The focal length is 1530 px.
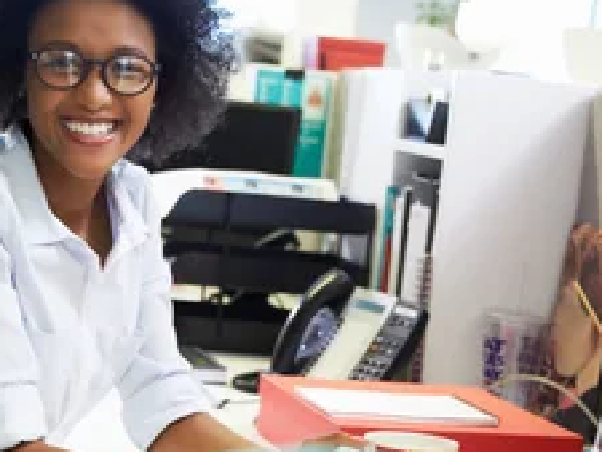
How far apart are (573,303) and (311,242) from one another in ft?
3.77

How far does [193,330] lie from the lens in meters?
2.83

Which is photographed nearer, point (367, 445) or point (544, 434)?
point (367, 445)

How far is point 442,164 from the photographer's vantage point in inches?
98.5

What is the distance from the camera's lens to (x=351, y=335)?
238cm

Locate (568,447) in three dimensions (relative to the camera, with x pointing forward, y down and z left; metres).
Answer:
(1.90, 0.28, -0.33)

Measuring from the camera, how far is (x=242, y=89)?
3685mm

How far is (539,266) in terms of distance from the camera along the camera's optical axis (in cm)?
240

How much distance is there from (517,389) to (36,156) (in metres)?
0.84

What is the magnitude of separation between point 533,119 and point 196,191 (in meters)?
0.75

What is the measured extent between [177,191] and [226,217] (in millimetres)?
104

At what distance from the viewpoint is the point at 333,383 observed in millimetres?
2097

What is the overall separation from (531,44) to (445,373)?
20.5ft

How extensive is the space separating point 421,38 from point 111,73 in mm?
3124

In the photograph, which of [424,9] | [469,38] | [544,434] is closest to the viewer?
[544,434]

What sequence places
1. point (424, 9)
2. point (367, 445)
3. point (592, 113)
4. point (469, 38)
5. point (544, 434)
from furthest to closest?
point (424, 9), point (469, 38), point (592, 113), point (544, 434), point (367, 445)

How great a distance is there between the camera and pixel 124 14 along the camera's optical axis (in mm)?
2042

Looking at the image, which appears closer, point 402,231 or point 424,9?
point 402,231

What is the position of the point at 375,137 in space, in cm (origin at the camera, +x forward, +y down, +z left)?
(312, -18, -15)

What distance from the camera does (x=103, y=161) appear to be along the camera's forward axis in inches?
77.3

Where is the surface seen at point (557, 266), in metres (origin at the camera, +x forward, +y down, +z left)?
(2.41, 0.06, -0.40)

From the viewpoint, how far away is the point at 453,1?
301 inches

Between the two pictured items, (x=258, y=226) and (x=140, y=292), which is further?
(x=258, y=226)
